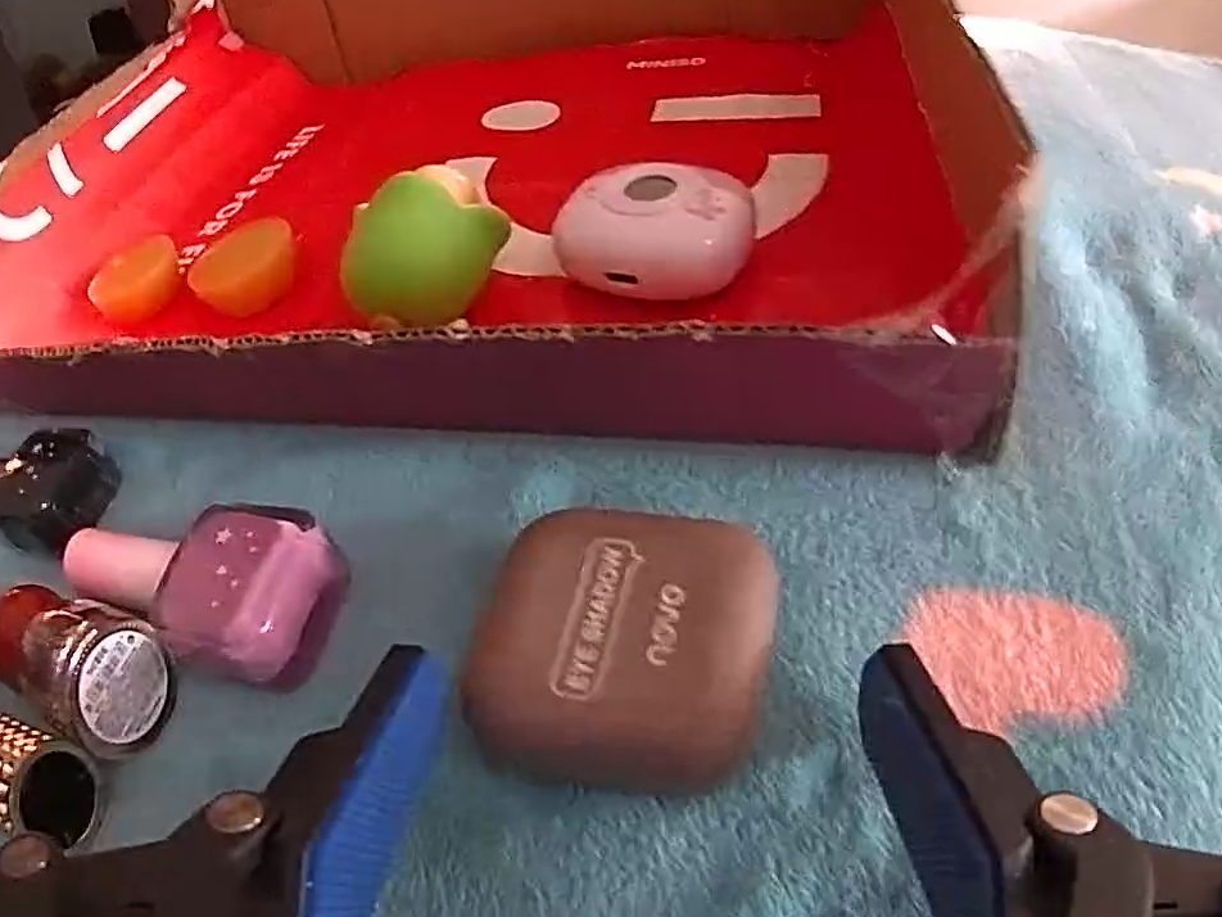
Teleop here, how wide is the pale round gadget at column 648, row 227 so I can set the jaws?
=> 5.1 cm
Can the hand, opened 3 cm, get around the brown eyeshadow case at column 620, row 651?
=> no
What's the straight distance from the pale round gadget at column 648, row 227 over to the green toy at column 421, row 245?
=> 5.6 cm
